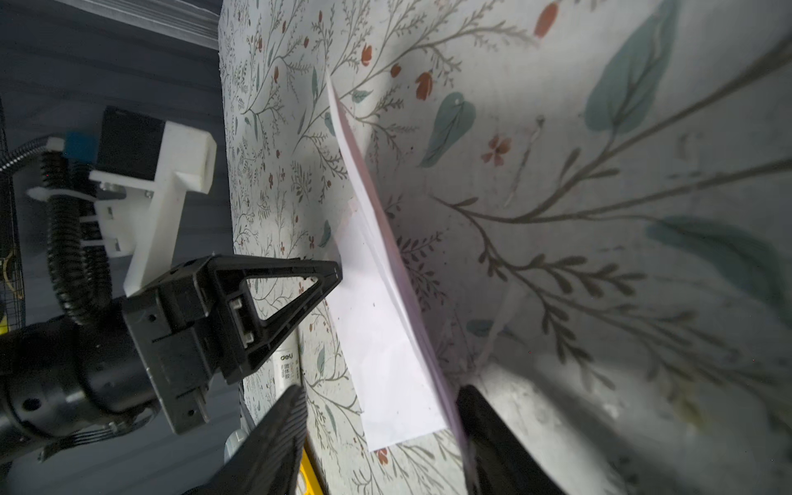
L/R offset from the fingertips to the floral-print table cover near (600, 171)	Right: 62mm
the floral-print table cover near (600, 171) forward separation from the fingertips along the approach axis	15mm
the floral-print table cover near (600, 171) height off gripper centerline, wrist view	Up: 69mm
